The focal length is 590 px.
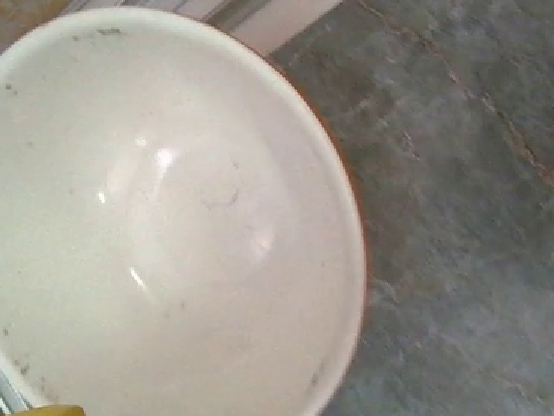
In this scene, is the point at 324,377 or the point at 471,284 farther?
the point at 471,284

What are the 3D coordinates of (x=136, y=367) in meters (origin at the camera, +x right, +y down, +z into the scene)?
(-0.042, 0.048, 0.183)

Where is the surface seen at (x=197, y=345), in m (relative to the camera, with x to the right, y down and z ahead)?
(-0.024, 0.043, 0.187)

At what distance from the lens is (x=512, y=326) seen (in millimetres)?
173

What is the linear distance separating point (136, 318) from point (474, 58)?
0.427 feet

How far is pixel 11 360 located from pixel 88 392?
2.3 cm

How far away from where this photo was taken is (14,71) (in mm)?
153

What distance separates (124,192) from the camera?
0.19m

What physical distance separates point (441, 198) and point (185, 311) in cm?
8.9

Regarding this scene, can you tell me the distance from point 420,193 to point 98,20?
99 millimetres

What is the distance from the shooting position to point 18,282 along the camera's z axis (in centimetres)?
17.9

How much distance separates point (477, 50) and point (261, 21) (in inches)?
2.81

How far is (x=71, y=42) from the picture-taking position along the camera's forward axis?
0.15 metres

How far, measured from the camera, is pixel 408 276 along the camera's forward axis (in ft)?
0.60

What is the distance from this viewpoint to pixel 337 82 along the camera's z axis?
7.09 inches

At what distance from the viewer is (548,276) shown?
166 mm

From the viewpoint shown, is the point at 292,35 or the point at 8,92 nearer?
the point at 8,92

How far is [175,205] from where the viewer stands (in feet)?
0.62

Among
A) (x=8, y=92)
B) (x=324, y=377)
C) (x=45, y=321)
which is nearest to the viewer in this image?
(x=324, y=377)

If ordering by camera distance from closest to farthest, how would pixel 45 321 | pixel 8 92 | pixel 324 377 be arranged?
pixel 324 377, pixel 8 92, pixel 45 321

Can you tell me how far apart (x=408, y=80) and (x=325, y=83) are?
2.5cm

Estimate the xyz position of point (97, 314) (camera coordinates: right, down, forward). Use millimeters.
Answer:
(-55, 33, 189)
